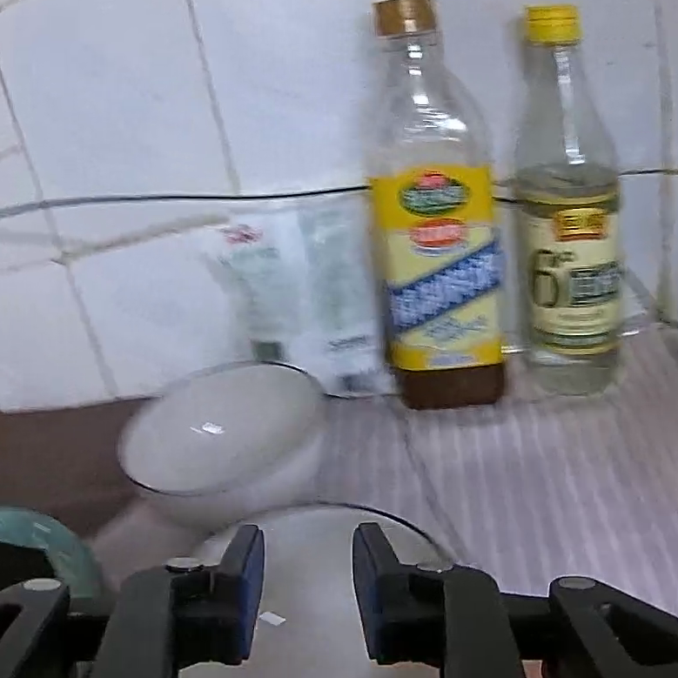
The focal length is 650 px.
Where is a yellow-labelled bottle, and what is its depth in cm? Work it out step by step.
Position in the image: (428, 147)
Endpoints: (374, 208), (492, 194)
Apparent size = √((492 − 374)² + (208 − 194)²) = 119 px
Actual size ≈ 7.0 cm
Distance = focal length × actual size ÷ apparent size = 650 × 7.0 ÷ 119 = 38.2 cm
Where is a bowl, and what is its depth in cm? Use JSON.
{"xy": [230, 442], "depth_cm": 40.6}
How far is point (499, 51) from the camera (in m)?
0.363
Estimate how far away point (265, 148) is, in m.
0.420
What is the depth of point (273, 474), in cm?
31.4
